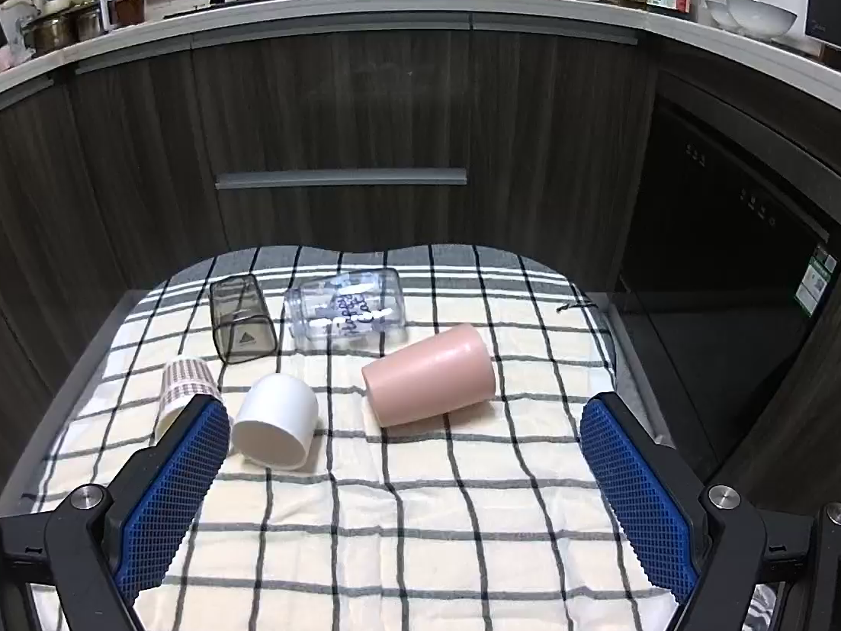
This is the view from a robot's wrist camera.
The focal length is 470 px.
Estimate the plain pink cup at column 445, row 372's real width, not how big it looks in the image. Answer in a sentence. In reality, the plain pink cup at column 445, row 372 is 0.065 m wide.
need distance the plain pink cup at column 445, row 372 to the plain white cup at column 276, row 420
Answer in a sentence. Taking depth into account, the plain pink cup at column 445, row 372 and the plain white cup at column 276, row 420 are 0.145 m apart.
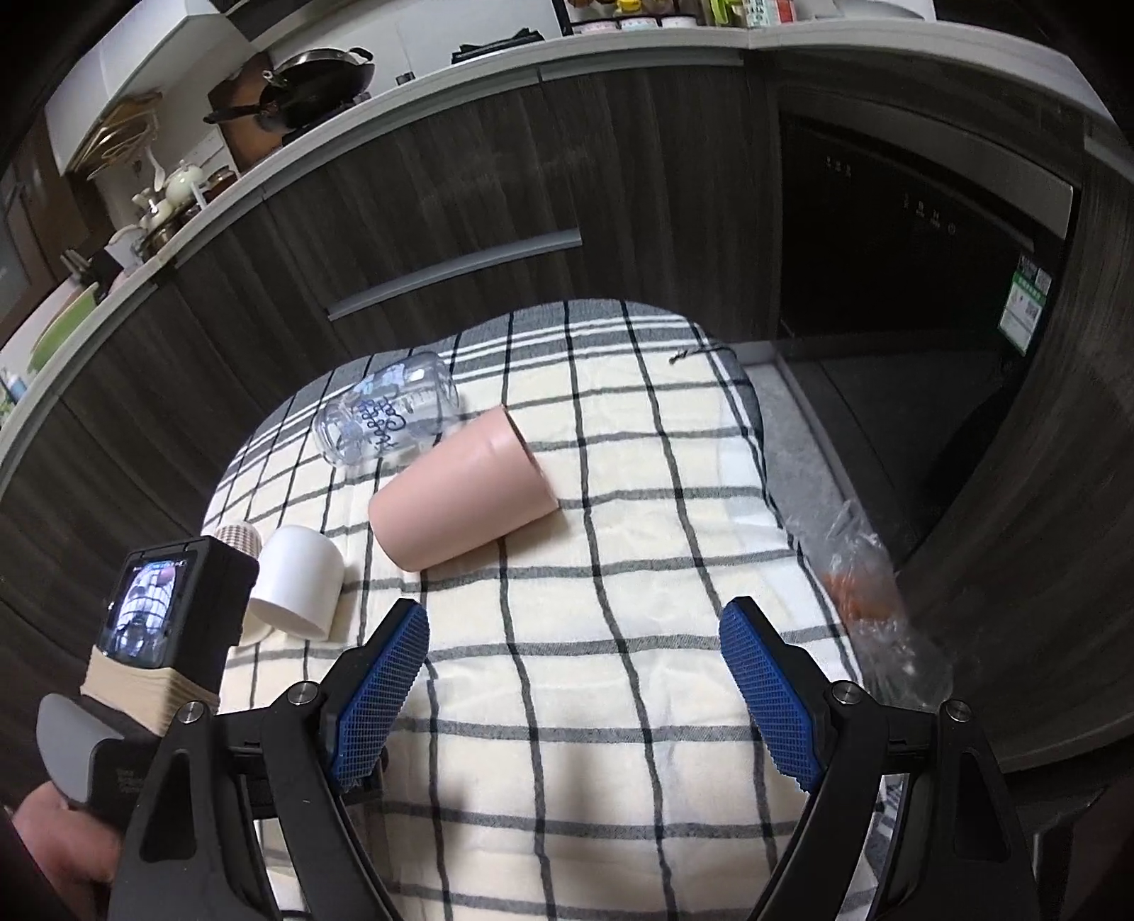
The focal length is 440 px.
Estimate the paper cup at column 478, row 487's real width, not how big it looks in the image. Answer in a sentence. In reality, the paper cup at column 478, row 487 is 0.064 m wide.
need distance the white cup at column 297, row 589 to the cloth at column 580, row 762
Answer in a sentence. Taking depth into account, the white cup at column 297, row 589 and the cloth at column 580, row 762 are 0.195 m apart.
